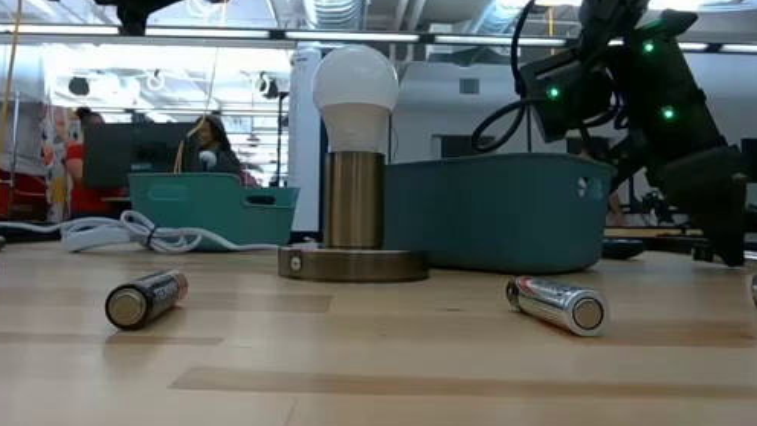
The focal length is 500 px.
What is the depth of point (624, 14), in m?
0.428
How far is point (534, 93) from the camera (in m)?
0.442
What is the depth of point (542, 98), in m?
0.439
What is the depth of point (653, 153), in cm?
41.6
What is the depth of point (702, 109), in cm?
40.7
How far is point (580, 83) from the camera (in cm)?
43.1
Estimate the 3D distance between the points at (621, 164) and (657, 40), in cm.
10.7
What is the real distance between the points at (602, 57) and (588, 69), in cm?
2.2
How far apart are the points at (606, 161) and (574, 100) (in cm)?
5.9
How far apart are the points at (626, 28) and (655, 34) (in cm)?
3.9
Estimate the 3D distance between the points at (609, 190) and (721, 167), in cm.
10.2
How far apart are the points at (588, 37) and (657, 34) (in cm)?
5.5
